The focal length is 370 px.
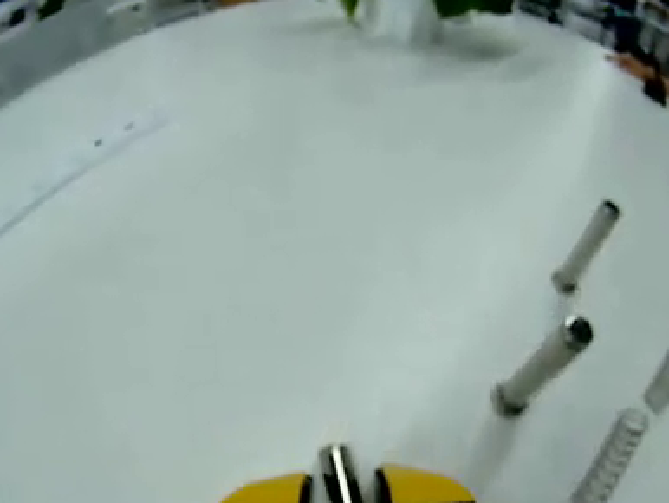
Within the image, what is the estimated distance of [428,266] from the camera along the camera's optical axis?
0.612 ft

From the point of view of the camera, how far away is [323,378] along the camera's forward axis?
5.65 inches

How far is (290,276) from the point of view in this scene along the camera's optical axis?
0.592ft

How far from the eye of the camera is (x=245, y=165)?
0.249m

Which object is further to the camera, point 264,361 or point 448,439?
point 264,361

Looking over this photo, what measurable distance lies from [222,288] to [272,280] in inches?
1.00

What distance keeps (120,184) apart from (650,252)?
15.93 inches

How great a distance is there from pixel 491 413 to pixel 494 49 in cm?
64.5

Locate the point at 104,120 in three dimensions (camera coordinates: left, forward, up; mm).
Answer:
(251, 333, 154)

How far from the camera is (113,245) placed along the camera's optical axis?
0.646 feet

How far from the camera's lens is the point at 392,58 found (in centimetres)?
43.9

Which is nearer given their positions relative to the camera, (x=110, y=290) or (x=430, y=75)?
(x=110, y=290)

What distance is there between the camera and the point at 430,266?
18.7cm

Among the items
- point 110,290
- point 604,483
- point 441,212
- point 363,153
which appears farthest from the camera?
point 363,153

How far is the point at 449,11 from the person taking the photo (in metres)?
0.411

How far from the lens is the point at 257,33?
55.2 cm

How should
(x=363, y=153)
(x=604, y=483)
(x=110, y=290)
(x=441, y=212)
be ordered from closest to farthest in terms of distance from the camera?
(x=604, y=483) → (x=110, y=290) → (x=441, y=212) → (x=363, y=153)

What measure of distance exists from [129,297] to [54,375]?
59mm

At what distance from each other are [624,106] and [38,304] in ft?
2.605

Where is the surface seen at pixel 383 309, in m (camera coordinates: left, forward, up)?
(-0.023, 0.168, -0.027)

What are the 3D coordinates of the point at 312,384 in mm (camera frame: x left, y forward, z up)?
(9, 142, -53)

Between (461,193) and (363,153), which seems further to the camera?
(363,153)

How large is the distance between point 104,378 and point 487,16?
1252 millimetres
